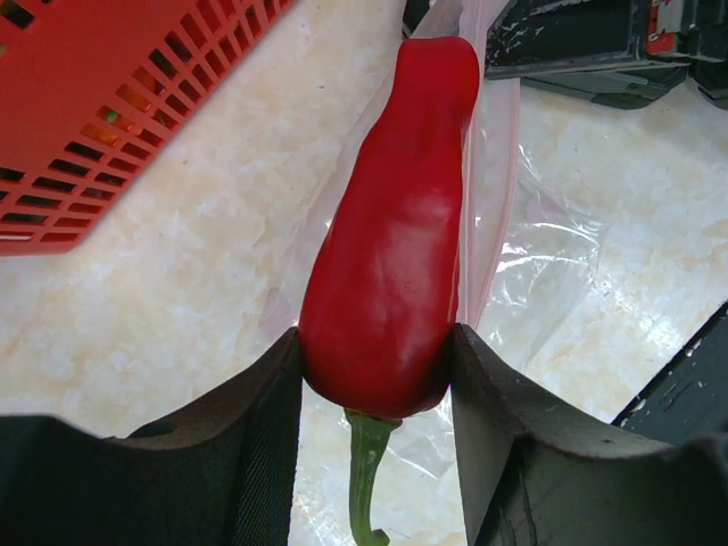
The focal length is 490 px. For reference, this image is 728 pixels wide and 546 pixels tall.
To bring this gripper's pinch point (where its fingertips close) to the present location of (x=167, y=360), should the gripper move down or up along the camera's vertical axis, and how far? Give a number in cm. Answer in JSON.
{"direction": "down", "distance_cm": 5.2}

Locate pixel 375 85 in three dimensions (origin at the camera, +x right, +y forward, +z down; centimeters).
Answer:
(1.0, 41.0, -15.6)

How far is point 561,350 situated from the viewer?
1.272ft

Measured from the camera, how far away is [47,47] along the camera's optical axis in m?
0.24

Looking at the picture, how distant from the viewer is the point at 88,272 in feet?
1.37

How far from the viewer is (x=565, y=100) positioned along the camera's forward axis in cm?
39.9

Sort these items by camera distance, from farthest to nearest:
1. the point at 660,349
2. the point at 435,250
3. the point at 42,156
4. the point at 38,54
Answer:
the point at 660,349
the point at 42,156
the point at 38,54
the point at 435,250

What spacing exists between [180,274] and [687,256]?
41.4 cm

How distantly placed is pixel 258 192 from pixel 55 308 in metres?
0.20

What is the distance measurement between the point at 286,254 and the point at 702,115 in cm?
36.1

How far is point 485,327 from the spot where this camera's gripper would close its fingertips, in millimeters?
261

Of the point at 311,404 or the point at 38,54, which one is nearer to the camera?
the point at 38,54

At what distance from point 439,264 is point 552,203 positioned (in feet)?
0.97

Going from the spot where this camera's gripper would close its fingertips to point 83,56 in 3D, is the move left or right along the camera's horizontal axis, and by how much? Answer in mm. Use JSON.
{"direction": "left", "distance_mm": 155}

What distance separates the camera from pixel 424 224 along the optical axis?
0.14m

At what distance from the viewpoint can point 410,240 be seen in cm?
13.5

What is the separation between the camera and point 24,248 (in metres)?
0.35

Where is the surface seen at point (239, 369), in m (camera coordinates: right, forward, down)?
(-0.101, 0.403, 0.078)

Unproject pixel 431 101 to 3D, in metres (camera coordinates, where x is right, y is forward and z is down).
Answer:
(0.022, 0.155, -0.054)

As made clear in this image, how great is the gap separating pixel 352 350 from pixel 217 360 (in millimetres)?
303

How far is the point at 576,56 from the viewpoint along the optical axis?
18.6 cm

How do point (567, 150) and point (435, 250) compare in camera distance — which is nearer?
point (435, 250)

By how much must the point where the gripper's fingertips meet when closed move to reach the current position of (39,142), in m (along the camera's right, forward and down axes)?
(-0.191, 0.136, -0.094)

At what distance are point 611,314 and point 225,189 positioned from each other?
0.33 m

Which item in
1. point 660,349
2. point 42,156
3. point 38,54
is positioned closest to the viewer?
point 38,54

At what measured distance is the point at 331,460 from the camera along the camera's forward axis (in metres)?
0.39

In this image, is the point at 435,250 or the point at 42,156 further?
the point at 42,156
